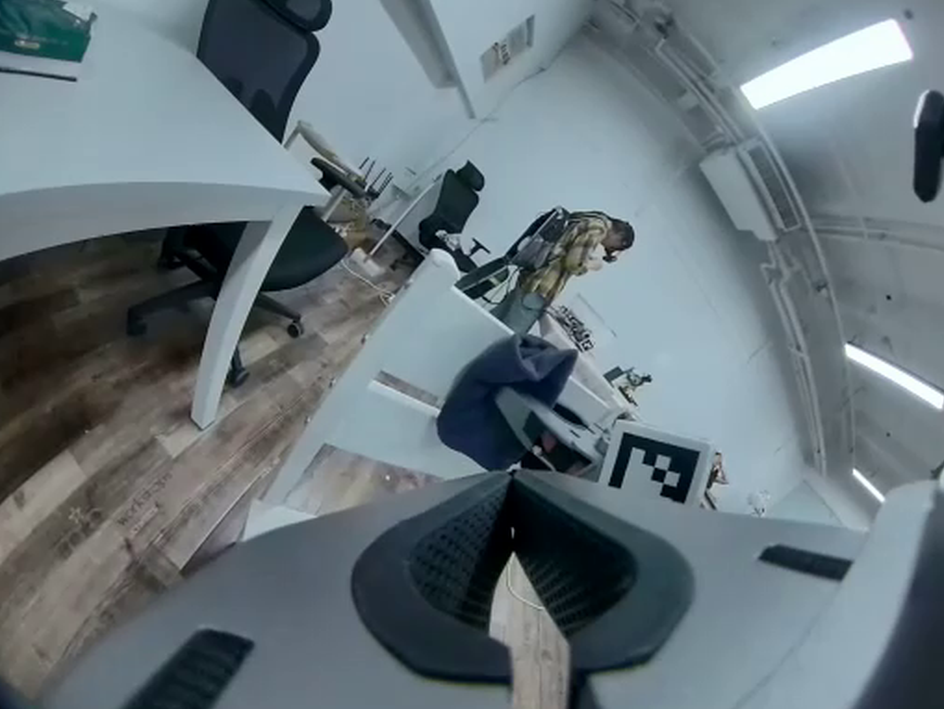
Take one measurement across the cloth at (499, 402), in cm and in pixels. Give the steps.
Real size ~ 13.0 cm
Edge pixels: (467, 455), (538, 338)
Size in pixels = sqrt((538 - 467)**2 + (455 - 338)**2) = 137 px
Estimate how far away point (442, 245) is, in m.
2.17
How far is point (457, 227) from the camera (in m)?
2.33
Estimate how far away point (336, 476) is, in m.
0.76
